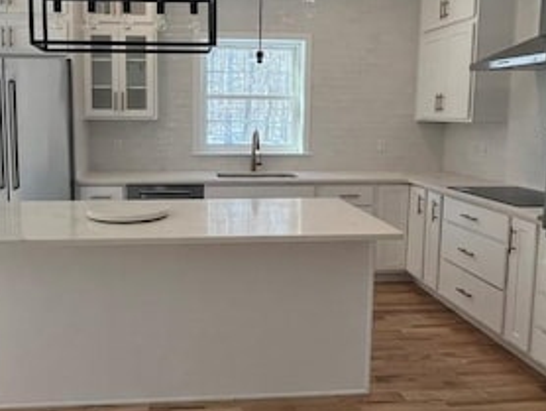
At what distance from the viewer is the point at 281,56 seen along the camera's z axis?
5.03m

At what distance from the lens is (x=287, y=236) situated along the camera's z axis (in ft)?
8.33

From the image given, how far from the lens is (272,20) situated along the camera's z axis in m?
4.86

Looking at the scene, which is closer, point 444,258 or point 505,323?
point 505,323

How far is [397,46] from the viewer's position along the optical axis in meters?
5.09

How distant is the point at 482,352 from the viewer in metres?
3.59

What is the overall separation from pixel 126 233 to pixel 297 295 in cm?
94

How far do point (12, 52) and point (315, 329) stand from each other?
2.90 meters

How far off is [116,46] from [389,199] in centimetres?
274

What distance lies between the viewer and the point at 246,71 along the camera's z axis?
16.3 feet

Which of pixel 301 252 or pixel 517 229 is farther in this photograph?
pixel 517 229

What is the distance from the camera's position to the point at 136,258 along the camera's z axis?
8.87ft

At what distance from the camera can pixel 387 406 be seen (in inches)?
114

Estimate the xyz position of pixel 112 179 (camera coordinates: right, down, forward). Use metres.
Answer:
(-1.27, -0.21, 4.25)

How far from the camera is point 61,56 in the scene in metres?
3.77

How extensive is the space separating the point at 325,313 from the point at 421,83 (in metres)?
2.92

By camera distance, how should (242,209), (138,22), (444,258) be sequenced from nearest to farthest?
(138,22) < (242,209) < (444,258)

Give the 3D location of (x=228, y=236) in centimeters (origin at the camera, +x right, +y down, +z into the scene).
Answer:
(-21, 14, 252)

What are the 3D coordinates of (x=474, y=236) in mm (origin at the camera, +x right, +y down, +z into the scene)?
(1296, 193, 3817)

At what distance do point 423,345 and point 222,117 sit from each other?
255 centimetres

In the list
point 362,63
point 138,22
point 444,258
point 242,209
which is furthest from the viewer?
point 362,63

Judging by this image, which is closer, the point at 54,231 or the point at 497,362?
the point at 54,231

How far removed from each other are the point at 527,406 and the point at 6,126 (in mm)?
3558
